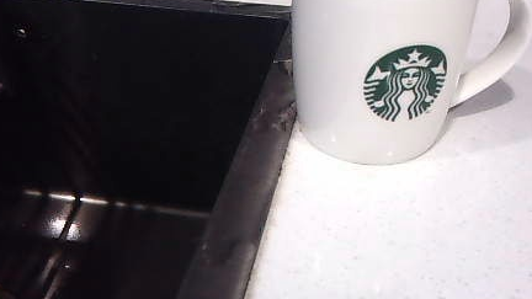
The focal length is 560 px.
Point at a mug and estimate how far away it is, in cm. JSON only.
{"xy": [383, 3], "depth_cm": 22.6}
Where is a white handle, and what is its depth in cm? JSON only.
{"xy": [484, 73], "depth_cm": 30.4}
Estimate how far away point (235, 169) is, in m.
0.269
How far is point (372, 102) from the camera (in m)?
0.257
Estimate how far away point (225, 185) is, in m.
0.260
